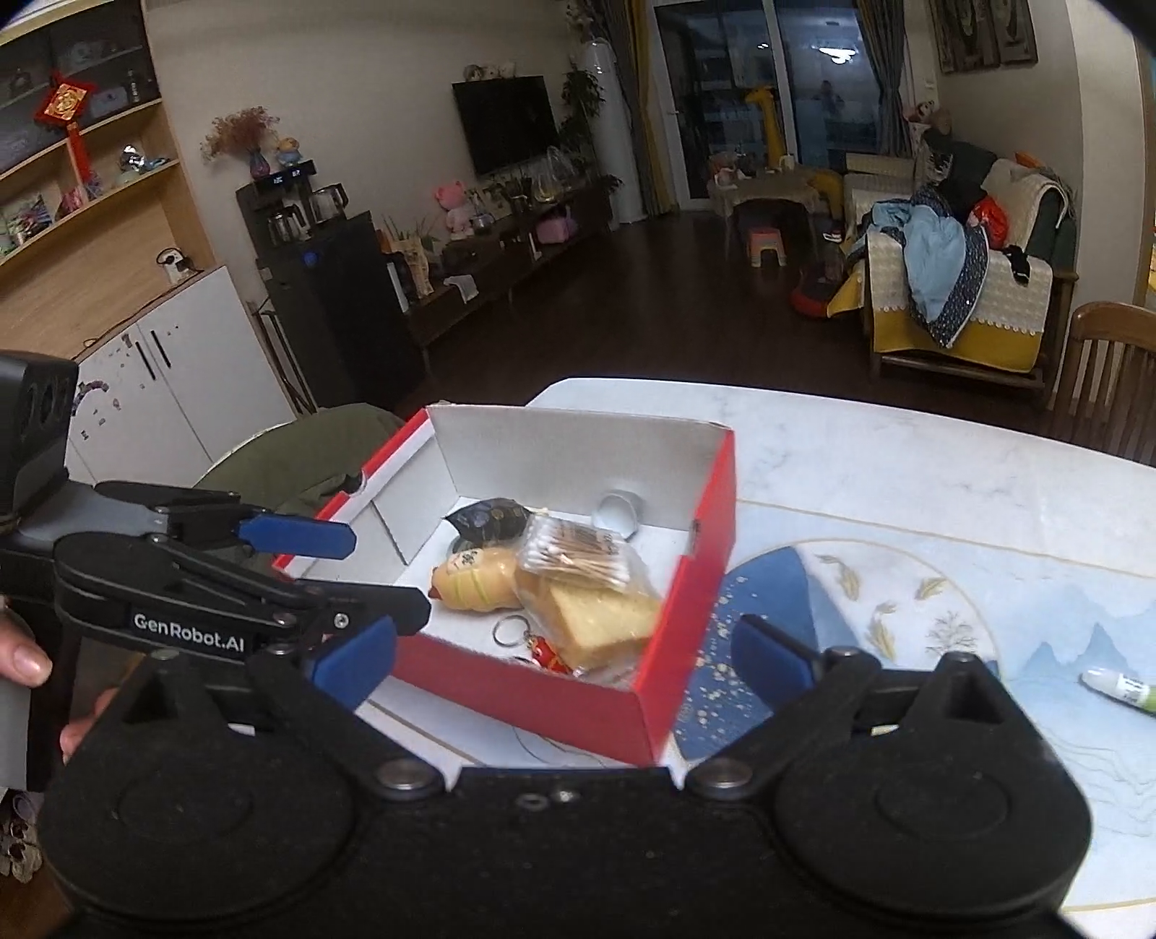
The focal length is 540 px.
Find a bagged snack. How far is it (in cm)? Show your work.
Location: (475, 578)
Opposite edges: (469, 550), (476, 611)
Size in the image = √((476 - 469)² + (611 - 550)²) = 61 px
Actual size ≈ 4.7 cm
Depth = focal length × actual size / size in the image = 540 × 4.7 / 61 = 41.6 cm
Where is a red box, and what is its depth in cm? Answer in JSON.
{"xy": [555, 461], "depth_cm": 45.6}
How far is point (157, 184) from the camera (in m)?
1.354
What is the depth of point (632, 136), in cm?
389.0
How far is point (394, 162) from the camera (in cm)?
242.0
